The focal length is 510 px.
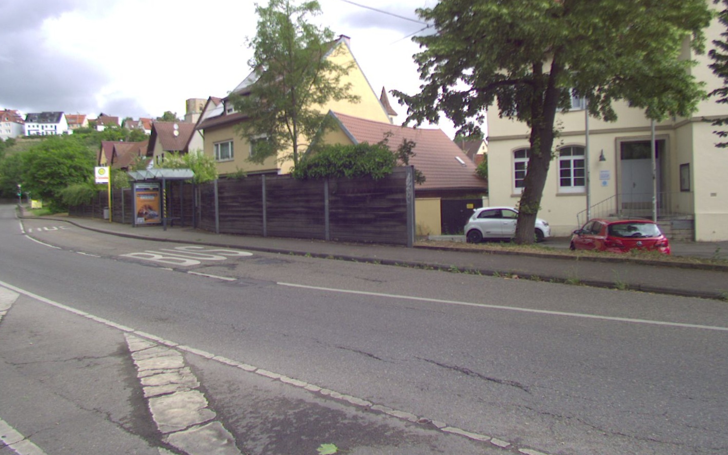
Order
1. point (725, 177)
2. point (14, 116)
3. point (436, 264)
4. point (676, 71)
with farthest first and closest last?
1. point (14, 116)
2. point (725, 177)
3. point (676, 71)
4. point (436, 264)

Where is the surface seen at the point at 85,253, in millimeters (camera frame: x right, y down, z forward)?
(-8939, 829, 15873)

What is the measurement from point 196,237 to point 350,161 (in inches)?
290

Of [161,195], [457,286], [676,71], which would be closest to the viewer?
[457,286]

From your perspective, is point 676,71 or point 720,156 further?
point 720,156

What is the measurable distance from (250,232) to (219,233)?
196cm

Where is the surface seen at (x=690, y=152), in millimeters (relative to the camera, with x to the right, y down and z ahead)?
(12814, -2919, 21361)

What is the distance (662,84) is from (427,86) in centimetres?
584

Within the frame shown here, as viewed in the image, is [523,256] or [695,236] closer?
[523,256]

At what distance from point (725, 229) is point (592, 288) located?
1572cm

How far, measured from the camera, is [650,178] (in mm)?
24160

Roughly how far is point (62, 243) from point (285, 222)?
10389mm

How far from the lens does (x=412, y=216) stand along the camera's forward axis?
525 inches

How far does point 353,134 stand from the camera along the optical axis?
2867 cm

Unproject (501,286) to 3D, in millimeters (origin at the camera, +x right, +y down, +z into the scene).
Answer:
(2217, 934, 8683)

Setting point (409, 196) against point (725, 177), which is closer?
point (409, 196)

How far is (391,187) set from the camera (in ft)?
45.1

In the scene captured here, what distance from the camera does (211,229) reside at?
20205 millimetres

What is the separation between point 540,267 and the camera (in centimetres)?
981

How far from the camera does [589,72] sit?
47.3 ft

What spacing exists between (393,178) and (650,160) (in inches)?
630

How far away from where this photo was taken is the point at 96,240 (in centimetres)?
2046

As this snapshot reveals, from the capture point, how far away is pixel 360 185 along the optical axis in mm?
14442
